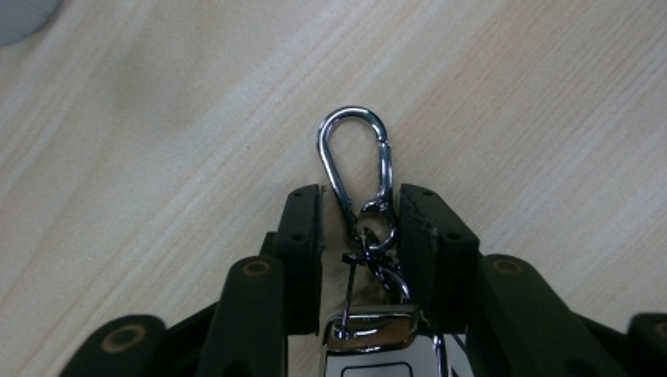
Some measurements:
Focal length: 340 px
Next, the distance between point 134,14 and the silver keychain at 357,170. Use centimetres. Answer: Around 8.6 centimetres, point to point.
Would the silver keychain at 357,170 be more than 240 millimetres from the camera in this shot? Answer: no
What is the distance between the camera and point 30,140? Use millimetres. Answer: Maybe 110 millimetres.
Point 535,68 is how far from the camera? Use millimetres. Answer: Its depth is about 107 millimetres.
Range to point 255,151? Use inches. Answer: It's roughly 4.3 inches from the lens.
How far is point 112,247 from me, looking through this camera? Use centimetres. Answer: I'd say 11.3 centimetres.
